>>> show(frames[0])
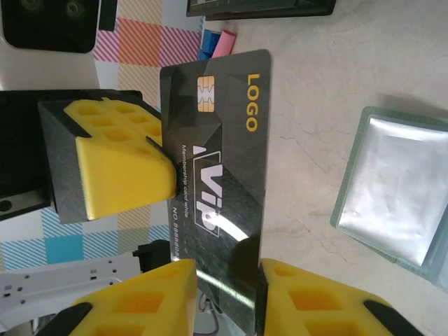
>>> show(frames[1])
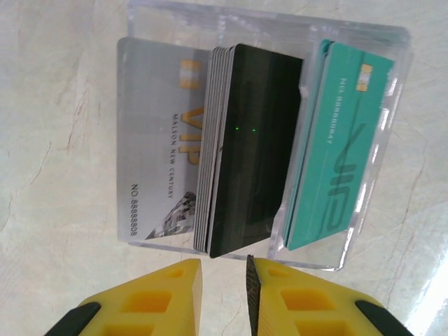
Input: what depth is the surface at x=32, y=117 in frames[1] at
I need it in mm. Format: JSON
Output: {"answer_mm": 200}
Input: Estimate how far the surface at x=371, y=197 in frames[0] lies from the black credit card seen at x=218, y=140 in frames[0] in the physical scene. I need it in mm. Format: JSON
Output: {"answer_mm": 165}
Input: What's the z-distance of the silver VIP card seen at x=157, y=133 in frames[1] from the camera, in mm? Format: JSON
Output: {"answer_mm": 114}
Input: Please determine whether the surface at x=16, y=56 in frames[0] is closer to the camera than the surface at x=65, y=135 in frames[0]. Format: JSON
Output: {"answer": false}
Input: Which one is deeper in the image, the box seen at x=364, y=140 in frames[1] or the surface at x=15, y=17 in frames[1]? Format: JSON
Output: {"answer": "surface at x=15, y=17 in frames[1]"}
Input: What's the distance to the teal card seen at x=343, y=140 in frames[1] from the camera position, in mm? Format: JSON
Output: {"answer_mm": 121}
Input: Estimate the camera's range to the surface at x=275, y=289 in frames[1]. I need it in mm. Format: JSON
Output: {"answer_mm": 68}
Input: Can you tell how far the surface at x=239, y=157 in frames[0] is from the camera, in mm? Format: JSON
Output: {"answer_mm": 81}
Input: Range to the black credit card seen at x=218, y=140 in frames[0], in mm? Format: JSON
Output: {"answer_mm": 87}
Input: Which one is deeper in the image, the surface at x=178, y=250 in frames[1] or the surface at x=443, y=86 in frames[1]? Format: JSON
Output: {"answer": "surface at x=178, y=250 in frames[1]"}
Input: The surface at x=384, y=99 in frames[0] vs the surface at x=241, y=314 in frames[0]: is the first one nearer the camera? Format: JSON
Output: {"answer": false}
